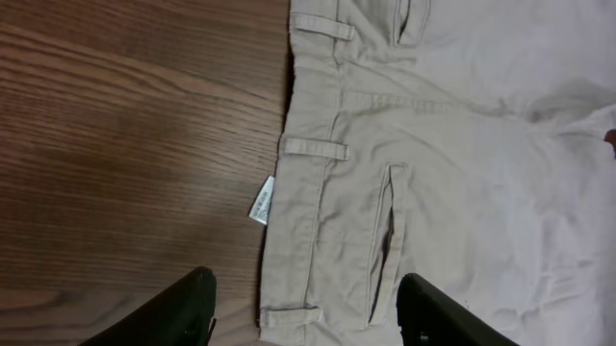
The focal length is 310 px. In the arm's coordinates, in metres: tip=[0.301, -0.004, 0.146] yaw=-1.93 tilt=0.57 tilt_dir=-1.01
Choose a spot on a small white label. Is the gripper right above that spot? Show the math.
Small white label: at (262, 198)
Going straight down, the gripper lands at: (234, 214)
Offset right in the picture: about 0.021 m
Offset up in the picture: about 0.011 m
Picture right, in the arm's axes = (cos(yaw), sin(yaw)) = (cos(-1.93), sin(-1.93)) = (-0.352, -0.936)
Picture up, in the arm's axes = (-sin(yaw), cos(yaw)) = (0.936, -0.352)
Move = offset right * picture right + offset up * picture up = 0.021 * (-0.352, -0.936) + 0.011 * (0.936, -0.352) = (0.003, -0.024) m
Goal = tip + move = (0.301, -0.004) + (0.003, -0.024) = (0.304, -0.028) m
Length of the move = sqrt(0.003^2 + (-0.024)^2) = 0.024 m
Lined up (within 0.02 m)? 0.024 >= 0.02, so no
